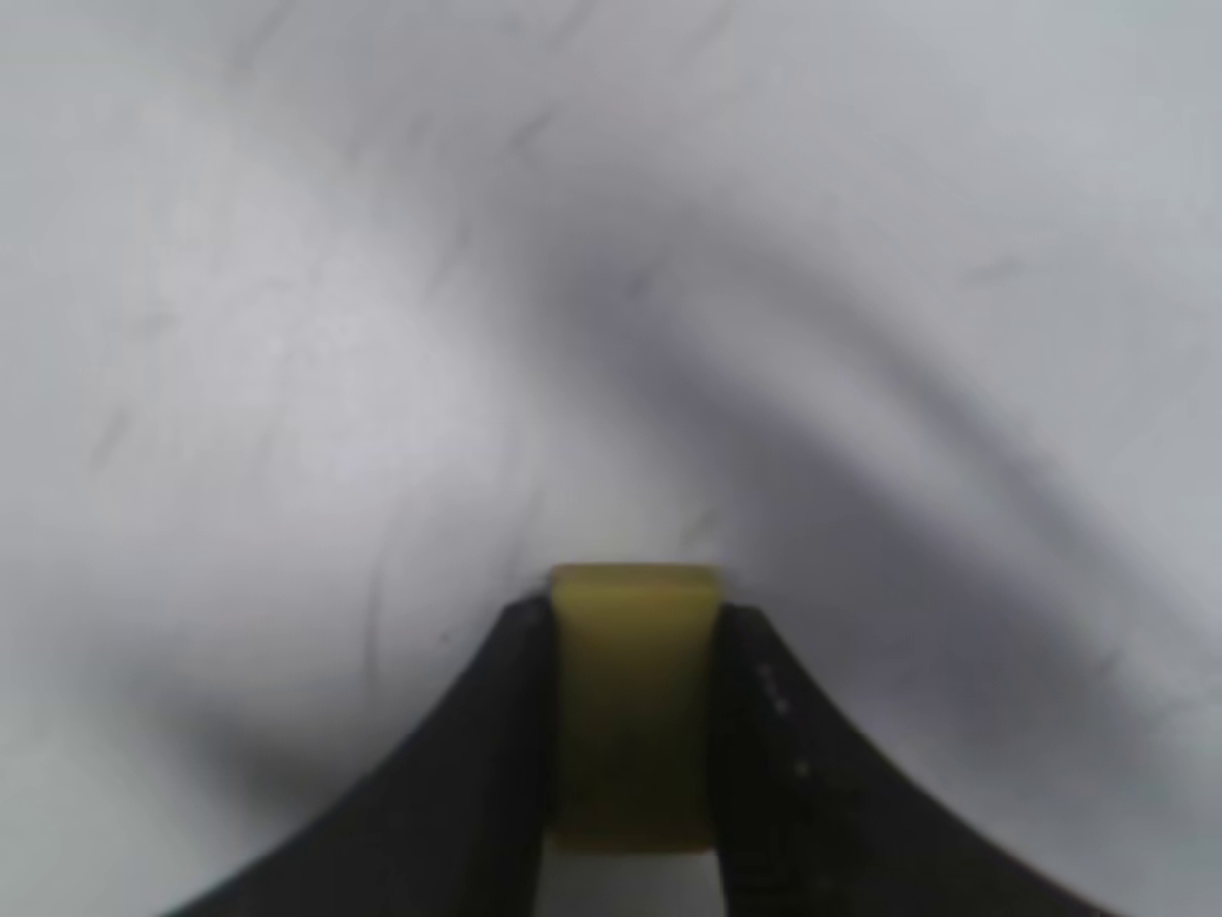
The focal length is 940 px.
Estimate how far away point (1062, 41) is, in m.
0.118
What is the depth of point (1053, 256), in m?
0.121
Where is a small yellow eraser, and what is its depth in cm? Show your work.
Position in the image: (632, 719)
Edges: (636, 564), (636, 853)
Size in pixels = 853 - 564 = 289 px
Actual size ≈ 3.5 cm
Depth = focal length * actual size / size in pixels = 940 * 3.5 / 289 = 11.4 cm
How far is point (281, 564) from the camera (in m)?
0.120
